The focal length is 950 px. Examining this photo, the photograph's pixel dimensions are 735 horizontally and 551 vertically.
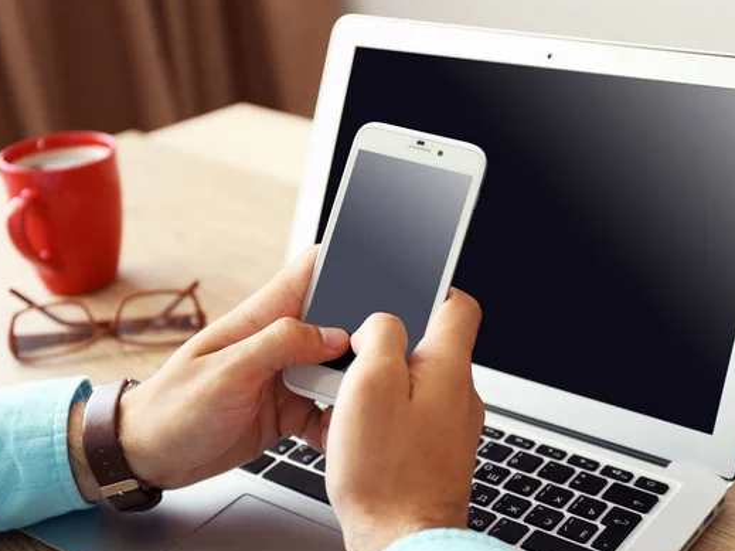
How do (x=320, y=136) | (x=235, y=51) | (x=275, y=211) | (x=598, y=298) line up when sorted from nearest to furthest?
(x=598, y=298)
(x=320, y=136)
(x=275, y=211)
(x=235, y=51)

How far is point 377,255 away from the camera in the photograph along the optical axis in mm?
640

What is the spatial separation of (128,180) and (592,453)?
0.79 meters

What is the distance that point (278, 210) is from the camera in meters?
1.14

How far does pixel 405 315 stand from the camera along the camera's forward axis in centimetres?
62

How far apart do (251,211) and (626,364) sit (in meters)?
0.58

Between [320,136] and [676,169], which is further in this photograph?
[320,136]

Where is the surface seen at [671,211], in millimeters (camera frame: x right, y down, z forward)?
(216, -45, 676)

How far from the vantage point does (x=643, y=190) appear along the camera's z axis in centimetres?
69

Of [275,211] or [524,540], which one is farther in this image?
[275,211]

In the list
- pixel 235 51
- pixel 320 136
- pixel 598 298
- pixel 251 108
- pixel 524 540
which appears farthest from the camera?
pixel 235 51

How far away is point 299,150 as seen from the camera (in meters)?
1.32

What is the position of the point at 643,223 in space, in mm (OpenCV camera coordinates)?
(199, -38, 685)

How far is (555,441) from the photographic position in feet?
2.29

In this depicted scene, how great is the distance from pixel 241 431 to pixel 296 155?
2.39 ft

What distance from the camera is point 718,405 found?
0.65 m

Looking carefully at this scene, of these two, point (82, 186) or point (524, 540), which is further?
point (82, 186)

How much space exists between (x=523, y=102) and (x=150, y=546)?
16.8 inches

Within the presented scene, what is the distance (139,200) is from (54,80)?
1155 mm

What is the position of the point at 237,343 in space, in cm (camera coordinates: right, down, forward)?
(-8, 4, 61)

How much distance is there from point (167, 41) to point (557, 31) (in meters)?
1.01

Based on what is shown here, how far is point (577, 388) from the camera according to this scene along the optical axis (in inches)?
27.7

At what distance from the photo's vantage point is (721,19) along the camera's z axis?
1809 millimetres
